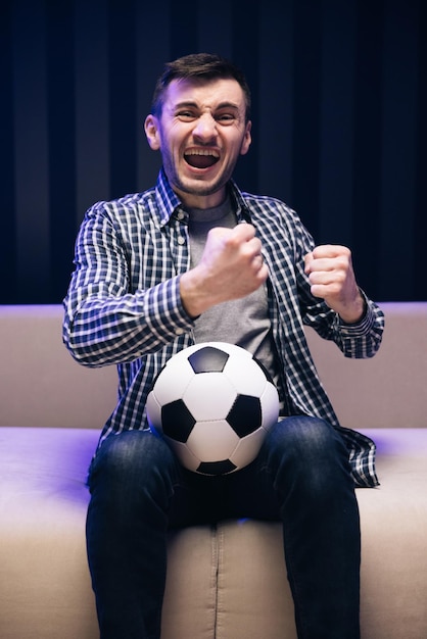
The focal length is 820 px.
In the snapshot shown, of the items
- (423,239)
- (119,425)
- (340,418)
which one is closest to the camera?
(119,425)

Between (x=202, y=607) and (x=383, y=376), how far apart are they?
1.14 metres

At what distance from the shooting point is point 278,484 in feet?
5.07

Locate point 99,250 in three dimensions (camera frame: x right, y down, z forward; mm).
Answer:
(-259, -157, 1856)

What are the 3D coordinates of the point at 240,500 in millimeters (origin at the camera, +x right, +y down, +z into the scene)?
(56, 375, 1691)

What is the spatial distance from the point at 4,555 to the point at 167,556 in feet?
1.11

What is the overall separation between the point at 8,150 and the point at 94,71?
0.42 meters

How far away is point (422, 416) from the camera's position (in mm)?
2551

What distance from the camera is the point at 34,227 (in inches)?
118

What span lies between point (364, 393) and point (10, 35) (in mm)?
1761

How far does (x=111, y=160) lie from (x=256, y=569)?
69.4 inches

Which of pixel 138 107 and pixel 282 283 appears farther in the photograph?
pixel 138 107

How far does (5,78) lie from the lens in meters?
2.92

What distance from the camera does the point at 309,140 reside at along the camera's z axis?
294cm

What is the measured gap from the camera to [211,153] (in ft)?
6.37

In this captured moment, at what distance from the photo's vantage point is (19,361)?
256cm

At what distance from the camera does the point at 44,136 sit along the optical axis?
9.67ft

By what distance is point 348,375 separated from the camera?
2.55 m

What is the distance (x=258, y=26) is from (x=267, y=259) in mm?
1255

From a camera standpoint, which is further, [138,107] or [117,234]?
[138,107]

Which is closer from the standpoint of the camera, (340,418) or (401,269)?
(340,418)

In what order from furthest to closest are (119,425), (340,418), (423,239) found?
1. (423,239)
2. (340,418)
3. (119,425)

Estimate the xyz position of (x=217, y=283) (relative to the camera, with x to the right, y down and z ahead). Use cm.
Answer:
(1, -6, 145)
